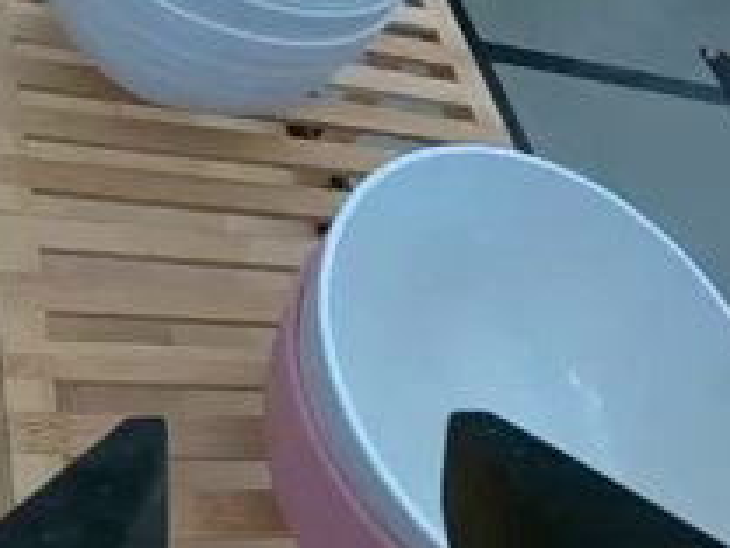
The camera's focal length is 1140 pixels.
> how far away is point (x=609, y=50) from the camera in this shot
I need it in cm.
282.6 centimeters.
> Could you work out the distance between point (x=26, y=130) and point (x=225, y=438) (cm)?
14.0 centimeters.
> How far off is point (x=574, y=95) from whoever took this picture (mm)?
2628 millimeters.
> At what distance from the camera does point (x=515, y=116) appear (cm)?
247.0 centimeters.
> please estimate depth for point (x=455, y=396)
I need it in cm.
36.6 centimeters.
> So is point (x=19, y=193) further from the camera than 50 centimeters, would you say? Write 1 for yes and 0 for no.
0
